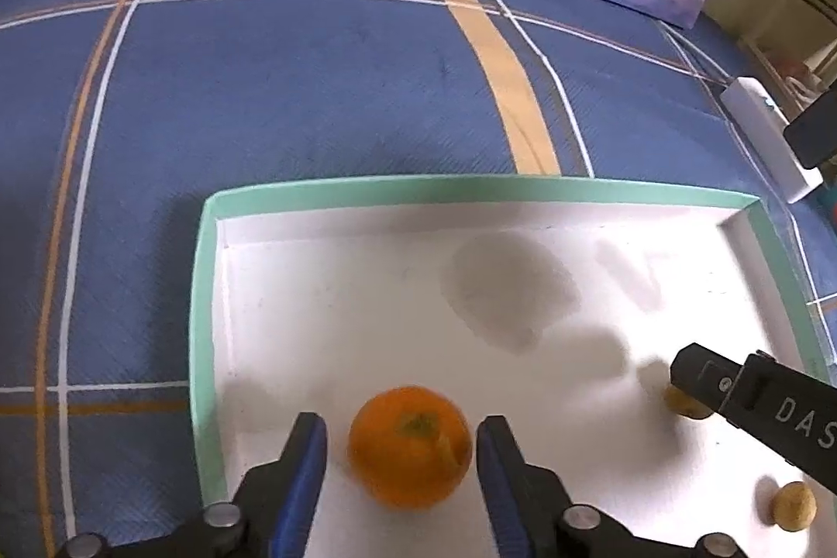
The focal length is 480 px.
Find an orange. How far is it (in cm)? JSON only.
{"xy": [410, 446], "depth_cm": 12.1}
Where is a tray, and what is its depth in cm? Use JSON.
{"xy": [466, 190], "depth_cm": 17.2}
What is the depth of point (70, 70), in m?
0.18
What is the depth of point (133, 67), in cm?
19.1
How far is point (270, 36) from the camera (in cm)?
21.6
